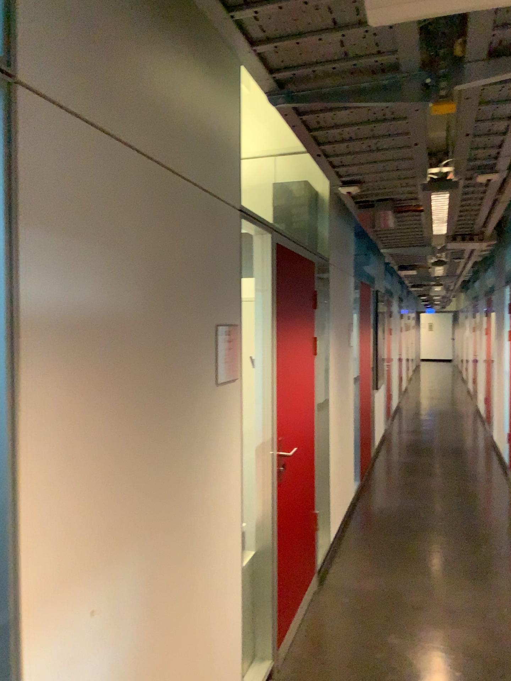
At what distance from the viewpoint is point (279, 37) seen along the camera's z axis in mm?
1238

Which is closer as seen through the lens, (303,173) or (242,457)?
(242,457)

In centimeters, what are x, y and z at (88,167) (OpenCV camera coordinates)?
(-37, -37, 127)

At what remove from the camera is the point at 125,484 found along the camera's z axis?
4.68 feet

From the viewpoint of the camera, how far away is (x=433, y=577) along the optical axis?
12.4ft

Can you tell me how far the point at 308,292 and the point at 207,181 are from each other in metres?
1.60

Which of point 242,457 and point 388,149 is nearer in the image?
point 388,149

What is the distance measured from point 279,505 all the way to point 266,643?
2.19ft

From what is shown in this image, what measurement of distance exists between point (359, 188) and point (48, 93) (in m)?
1.69

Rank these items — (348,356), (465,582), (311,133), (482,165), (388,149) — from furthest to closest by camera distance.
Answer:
1. (348,356)
2. (465,582)
3. (482,165)
4. (388,149)
5. (311,133)

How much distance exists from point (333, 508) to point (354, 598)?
106cm

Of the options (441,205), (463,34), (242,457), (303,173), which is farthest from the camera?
(303,173)

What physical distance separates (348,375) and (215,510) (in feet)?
10.1

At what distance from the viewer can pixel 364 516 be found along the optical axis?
4.98m

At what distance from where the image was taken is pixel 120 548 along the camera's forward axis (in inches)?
55.0

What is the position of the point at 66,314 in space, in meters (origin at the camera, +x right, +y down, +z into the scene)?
(-0.40, -0.04, 1.19)

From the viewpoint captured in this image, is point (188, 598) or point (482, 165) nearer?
point (188, 598)

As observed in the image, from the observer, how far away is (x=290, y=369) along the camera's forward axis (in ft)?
10.4

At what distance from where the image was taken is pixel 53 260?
115 cm

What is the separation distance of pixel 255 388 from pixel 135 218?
1.36 m

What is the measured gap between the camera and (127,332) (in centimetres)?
145

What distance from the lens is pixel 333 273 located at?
4555mm

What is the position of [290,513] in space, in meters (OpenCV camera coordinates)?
(0.20, 1.03, 3.22)
